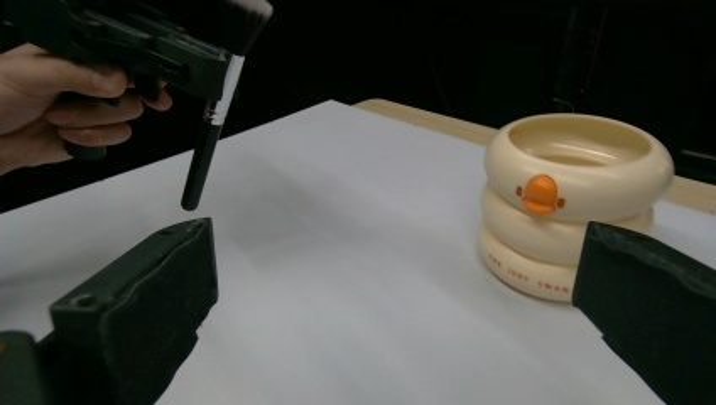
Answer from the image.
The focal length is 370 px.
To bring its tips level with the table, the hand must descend 134mm.
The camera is 201mm above the table.
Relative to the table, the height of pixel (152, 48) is 175mm.
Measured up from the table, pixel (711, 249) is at 0mm.
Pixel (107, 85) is 160mm above the table.
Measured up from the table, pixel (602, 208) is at 80mm.
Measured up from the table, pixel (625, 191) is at 88mm.
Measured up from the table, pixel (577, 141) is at 80mm.
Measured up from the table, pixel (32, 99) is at 155mm.
